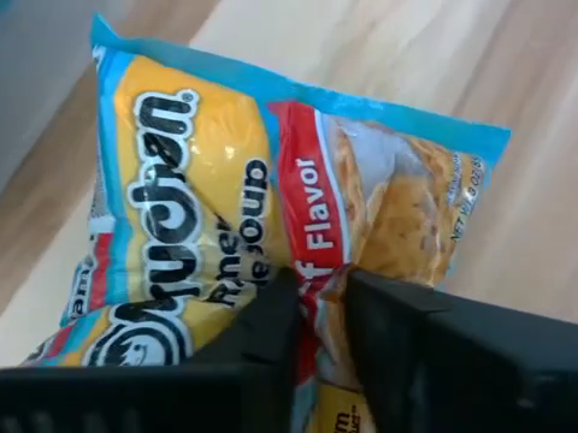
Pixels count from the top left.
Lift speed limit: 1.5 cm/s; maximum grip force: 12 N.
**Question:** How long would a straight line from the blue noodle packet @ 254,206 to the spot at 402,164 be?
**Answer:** Roughly 1.4 in.

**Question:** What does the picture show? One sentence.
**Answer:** The picture shows a Maruchan ramen noodle packet on a wood-grain surface, with a dark gripper at the bottom of the view.

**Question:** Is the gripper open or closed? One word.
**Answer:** Closed

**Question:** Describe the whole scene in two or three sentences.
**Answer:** A shiny Maruchan ramen noodle packet in yellow, blue and red lies on a light wood-grain surface. The dark, blurry fingers of a gripper reach in from the bottom of the view and overlap the packet. A plain grey area fills the upper left corner.

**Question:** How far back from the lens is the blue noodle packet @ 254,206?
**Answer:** Roughly 3.5 in.

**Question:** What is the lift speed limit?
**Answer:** The lift speed limit is 1.5 cm/s.

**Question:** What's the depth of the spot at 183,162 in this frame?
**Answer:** Roughly 3.5 in.

